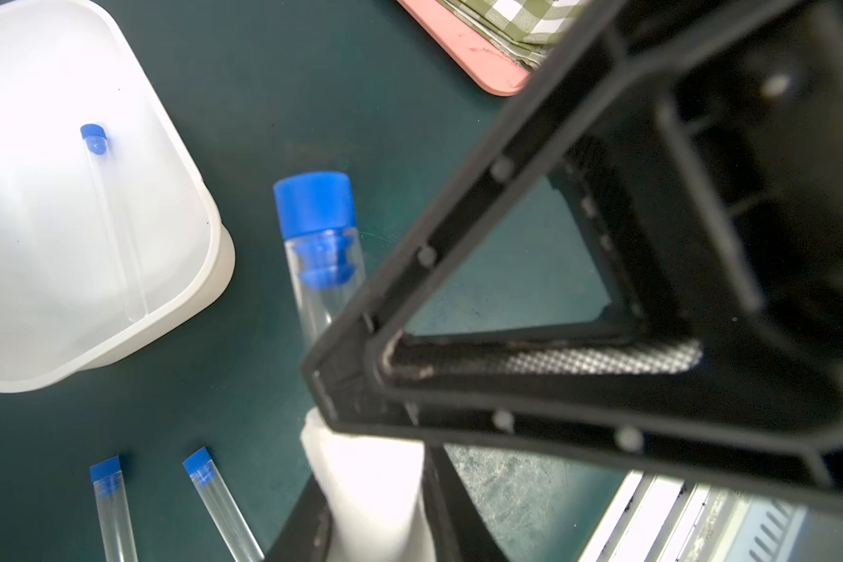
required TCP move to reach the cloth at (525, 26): right: 0.144 m, then up: 0.152 m, then forward: 0.330 m
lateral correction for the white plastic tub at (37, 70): left
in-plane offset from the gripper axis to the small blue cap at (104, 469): left: 0.192 m, then down: 0.123 m
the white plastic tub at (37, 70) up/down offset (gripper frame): up: 0.110 m
